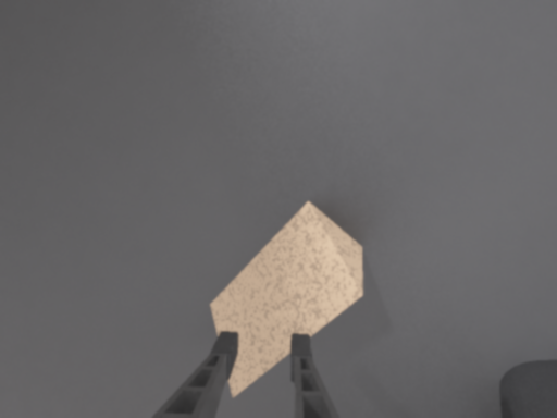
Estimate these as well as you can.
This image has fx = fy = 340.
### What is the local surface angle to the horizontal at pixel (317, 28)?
approx. 0 degrees

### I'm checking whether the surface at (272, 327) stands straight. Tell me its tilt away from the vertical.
approx. 41 degrees

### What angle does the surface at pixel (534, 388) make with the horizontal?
approx. 90 degrees

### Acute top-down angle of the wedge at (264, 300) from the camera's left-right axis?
approx. 51 degrees

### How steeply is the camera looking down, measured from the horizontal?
approx. 65 degrees

